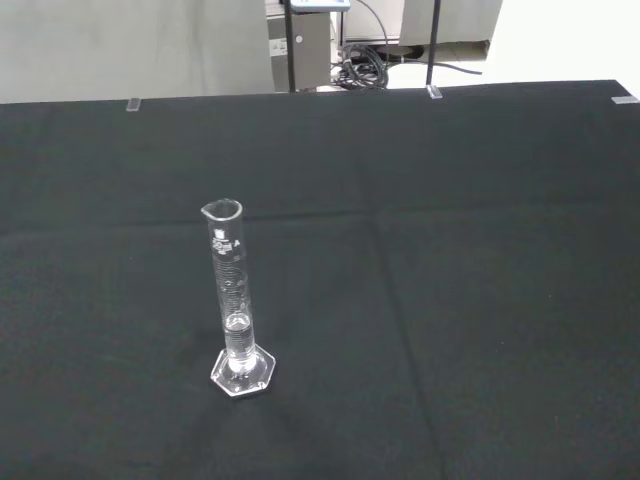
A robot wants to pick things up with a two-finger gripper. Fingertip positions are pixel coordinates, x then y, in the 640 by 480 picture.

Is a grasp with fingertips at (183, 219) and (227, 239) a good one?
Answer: No

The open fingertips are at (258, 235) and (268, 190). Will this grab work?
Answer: No

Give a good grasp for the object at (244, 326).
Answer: [[205, 228], [248, 251]]

